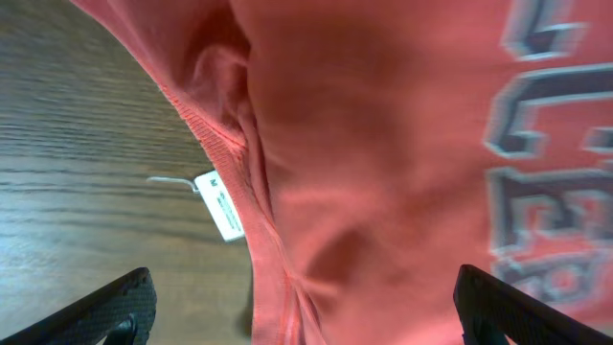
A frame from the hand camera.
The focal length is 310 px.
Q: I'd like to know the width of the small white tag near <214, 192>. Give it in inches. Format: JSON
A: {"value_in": 0.4}
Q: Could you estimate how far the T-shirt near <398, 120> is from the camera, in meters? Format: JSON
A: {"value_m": 0.114}
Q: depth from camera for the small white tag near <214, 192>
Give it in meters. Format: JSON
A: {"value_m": 0.129}
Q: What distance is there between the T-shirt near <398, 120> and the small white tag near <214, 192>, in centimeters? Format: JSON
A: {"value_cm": 7.9}
